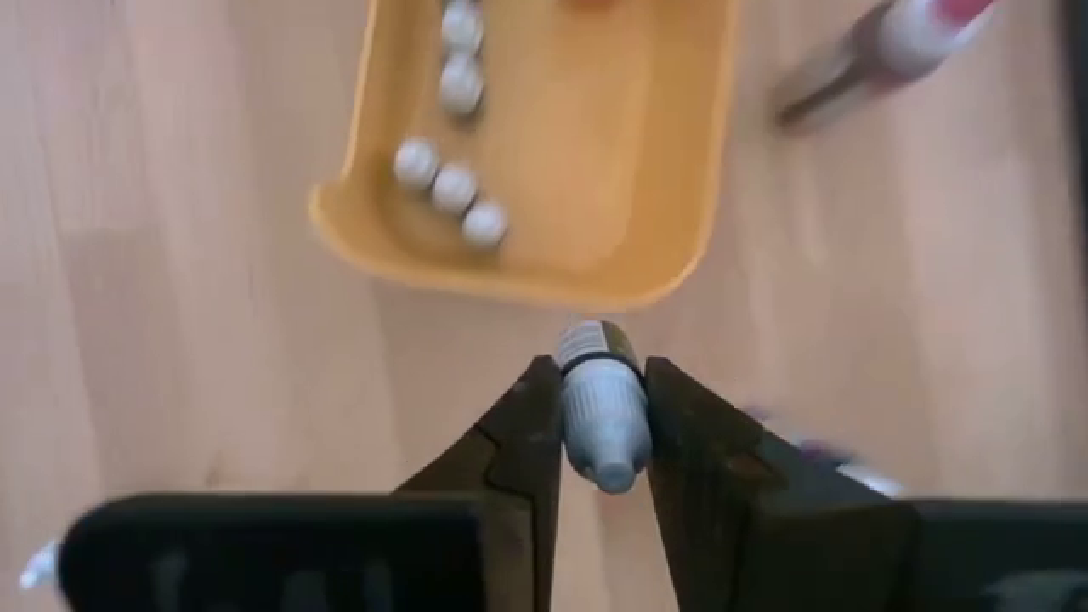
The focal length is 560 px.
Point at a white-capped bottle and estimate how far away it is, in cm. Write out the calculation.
Pixel: (453, 184)
Edge pixels: (443, 211), (464, 169)
Size in the image = sqrt((464 - 443)^2 + (211 - 169)^2) = 47 px
Real size ≈ 2.0 cm
Distance = focal length * real size / size in the image = 560 * 2.0 / 47 = 23.8 cm
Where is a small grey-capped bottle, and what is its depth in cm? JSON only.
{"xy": [599, 408], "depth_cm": 9.2}
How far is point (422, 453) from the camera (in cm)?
27.5
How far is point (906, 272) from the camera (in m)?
0.297
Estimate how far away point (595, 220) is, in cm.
28.0
